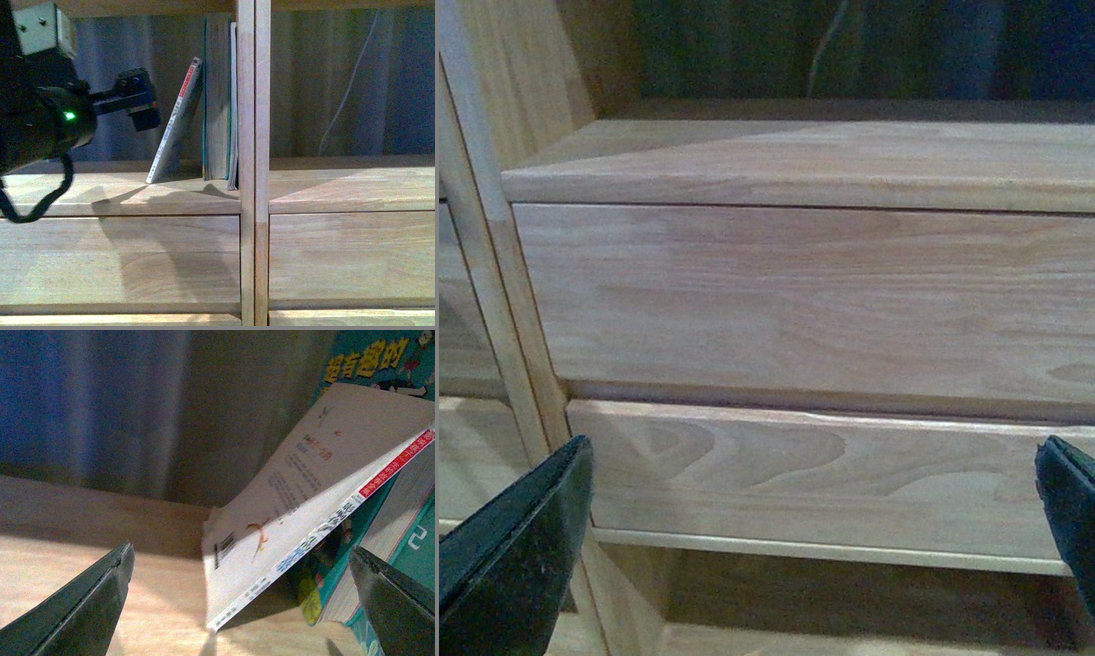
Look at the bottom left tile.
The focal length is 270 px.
Q: I'm aiming for the paperback at x=292, y=507: left or right from here? Return JSON.
A: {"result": "right"}
Q: How far ahead along the tool axis is the paperback at x=292, y=507 from the TCP (centimetres)? Return JSON.
A: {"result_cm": 9.5}
